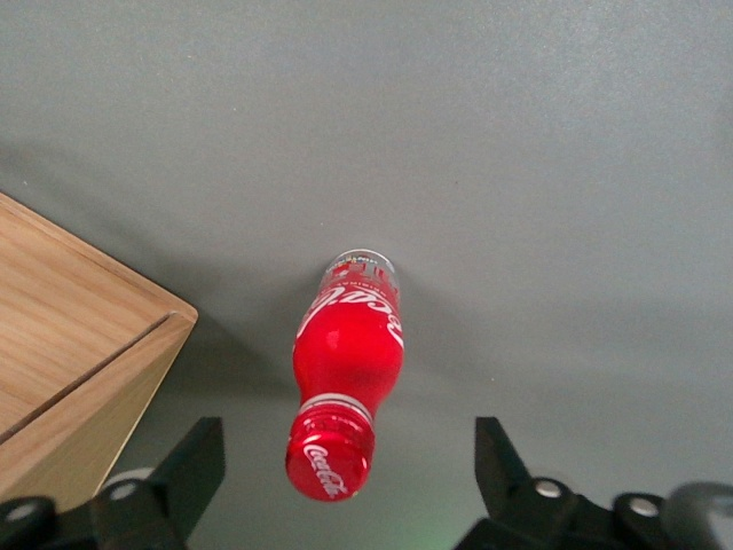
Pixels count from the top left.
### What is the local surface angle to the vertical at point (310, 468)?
87°

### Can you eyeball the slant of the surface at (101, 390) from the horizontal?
88°

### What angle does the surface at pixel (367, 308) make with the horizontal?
80°

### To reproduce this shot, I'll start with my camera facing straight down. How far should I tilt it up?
17°

